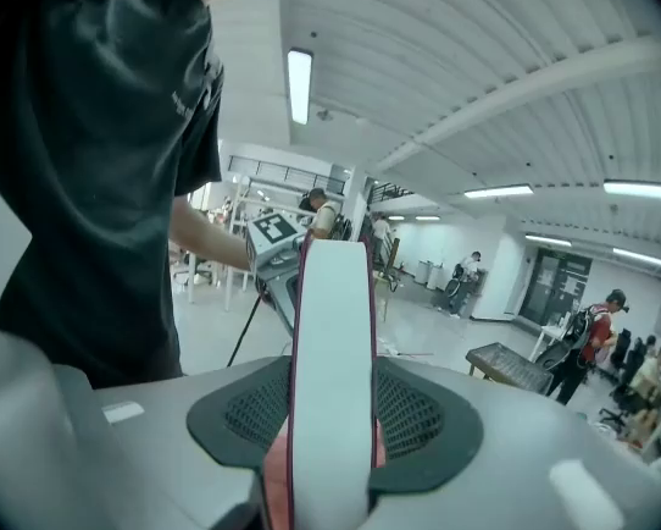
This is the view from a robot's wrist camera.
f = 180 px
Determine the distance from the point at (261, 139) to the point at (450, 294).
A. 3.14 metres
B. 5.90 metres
B

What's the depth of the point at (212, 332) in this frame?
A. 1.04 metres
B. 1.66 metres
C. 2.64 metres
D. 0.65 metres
B

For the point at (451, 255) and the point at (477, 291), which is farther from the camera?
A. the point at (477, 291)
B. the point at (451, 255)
B

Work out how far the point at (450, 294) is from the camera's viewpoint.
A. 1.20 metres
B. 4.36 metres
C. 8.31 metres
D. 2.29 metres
B

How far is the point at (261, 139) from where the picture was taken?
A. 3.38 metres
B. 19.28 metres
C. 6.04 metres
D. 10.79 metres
A

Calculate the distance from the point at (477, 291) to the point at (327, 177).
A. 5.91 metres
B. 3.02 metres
A

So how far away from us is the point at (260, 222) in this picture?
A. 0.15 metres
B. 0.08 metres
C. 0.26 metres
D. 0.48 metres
C

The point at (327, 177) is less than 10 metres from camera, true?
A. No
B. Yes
B

